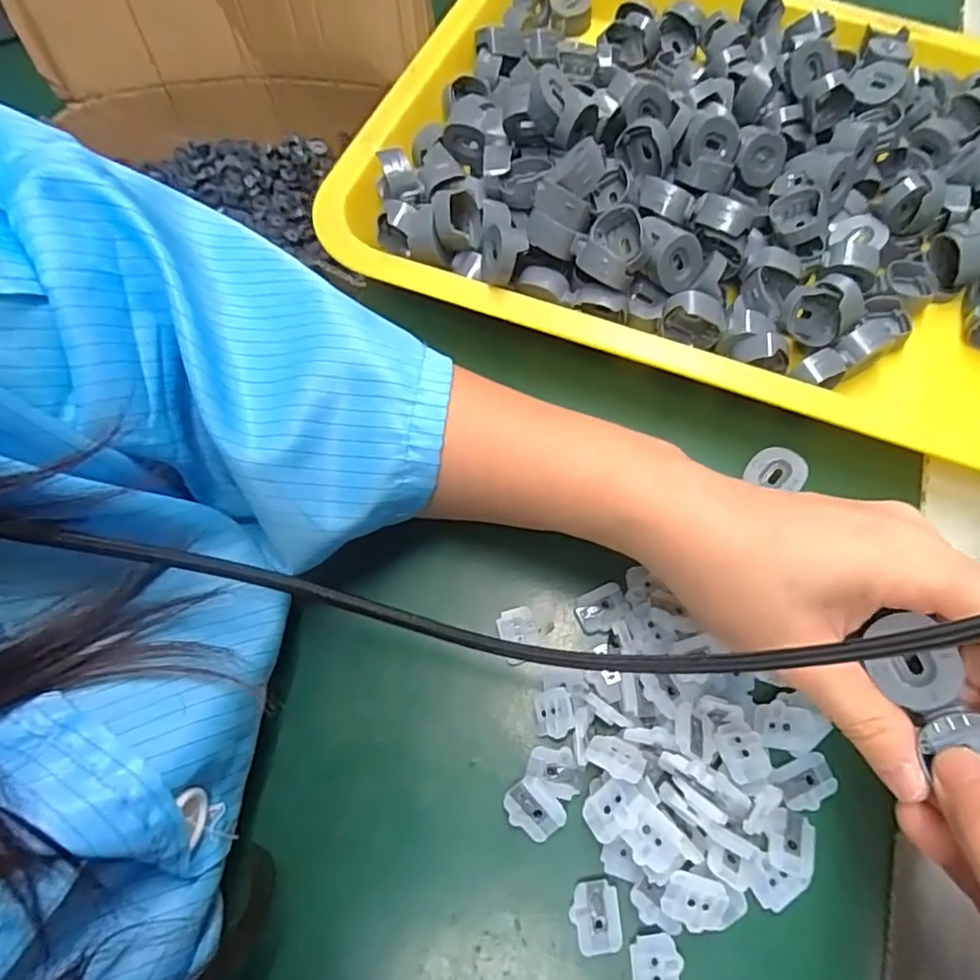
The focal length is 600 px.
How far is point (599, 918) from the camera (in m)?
0.207
